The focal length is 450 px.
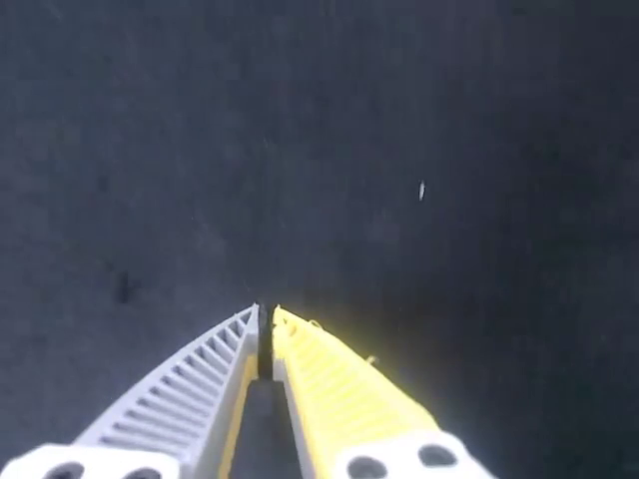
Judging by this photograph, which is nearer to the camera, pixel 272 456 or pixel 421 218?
pixel 272 456

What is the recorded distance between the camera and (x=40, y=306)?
0.147 meters

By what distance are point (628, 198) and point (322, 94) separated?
106 mm

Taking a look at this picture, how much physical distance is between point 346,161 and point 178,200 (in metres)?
0.058

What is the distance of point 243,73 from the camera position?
0.521 feet

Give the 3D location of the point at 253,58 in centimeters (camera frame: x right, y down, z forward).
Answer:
(-1.9, -6.1, 16.0)

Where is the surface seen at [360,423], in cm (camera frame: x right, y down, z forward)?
(1.0, 3.4, 8.2)

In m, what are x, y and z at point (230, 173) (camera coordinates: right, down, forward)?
(-0.026, -0.020, 0.153)

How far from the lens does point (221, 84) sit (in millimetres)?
158

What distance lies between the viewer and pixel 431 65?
6.17 inches

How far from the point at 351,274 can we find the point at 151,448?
3.34 inches

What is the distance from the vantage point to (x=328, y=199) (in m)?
0.151

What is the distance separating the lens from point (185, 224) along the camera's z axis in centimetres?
15.0

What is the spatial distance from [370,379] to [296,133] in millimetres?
90

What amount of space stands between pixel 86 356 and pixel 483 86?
0.518 ft

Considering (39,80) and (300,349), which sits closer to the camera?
(300,349)

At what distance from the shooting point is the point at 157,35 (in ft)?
0.531

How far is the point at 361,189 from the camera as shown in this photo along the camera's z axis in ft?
0.495

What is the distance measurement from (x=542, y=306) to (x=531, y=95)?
0.232 feet

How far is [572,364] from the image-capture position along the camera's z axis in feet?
0.461

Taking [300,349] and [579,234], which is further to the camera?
[579,234]
